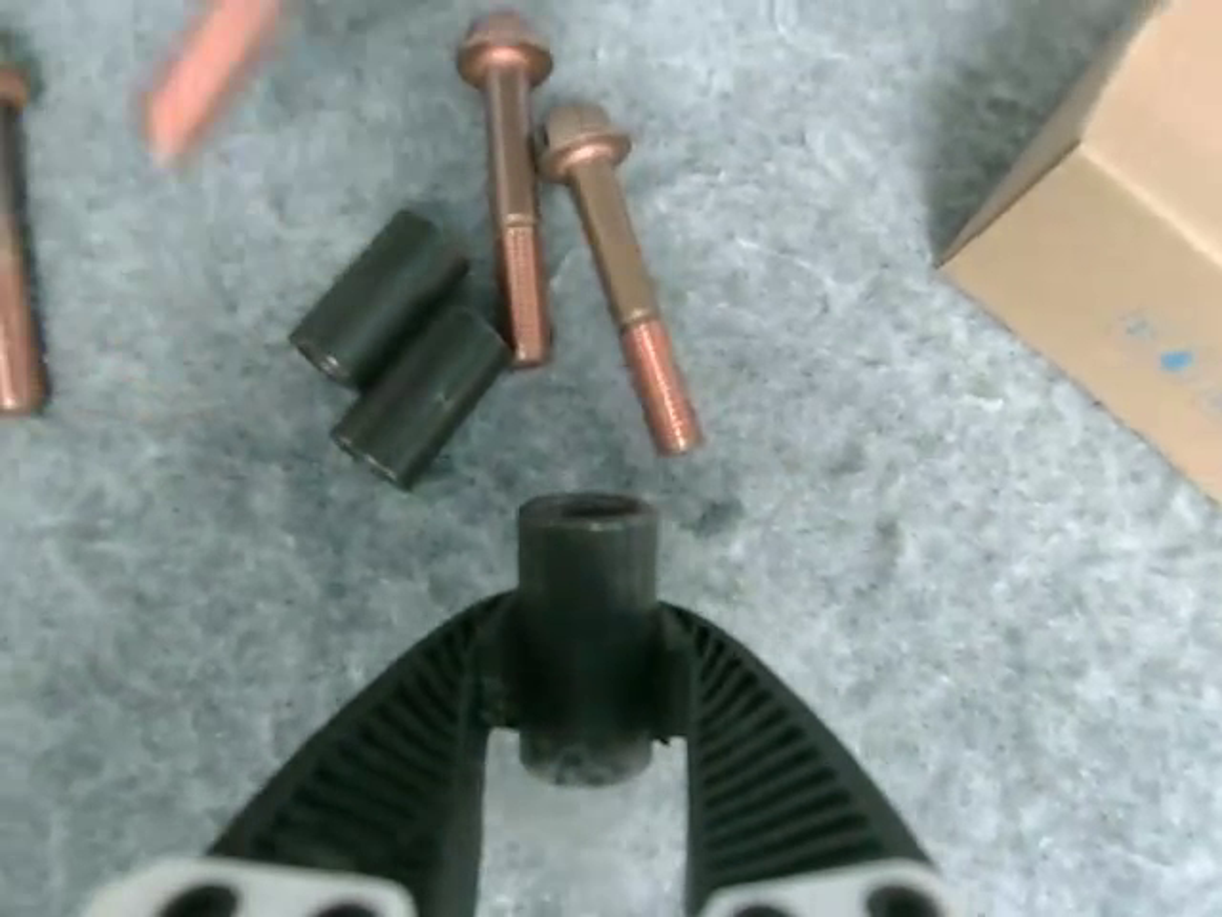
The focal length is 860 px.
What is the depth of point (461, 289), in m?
0.178
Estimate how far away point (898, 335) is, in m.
0.192
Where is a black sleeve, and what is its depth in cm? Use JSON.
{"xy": [587, 554], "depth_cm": 11.1}
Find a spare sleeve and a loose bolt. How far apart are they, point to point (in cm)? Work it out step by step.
Spare sleeve: pixel (377, 295), depth ≈ 16.2 cm
Loose bolt: pixel (506, 182), depth ≈ 17.7 cm
Offset in the image plane ≈ 3.4 cm
Depth offset = 17.7 - 16.2 = 1.5 cm
Total distance = √(offset in the image plane² + depth offset²) = √(3.4² + 1.5²) = 3.7 cm
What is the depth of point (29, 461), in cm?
15.8
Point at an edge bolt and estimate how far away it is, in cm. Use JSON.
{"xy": [16, 251], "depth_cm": 15.9}
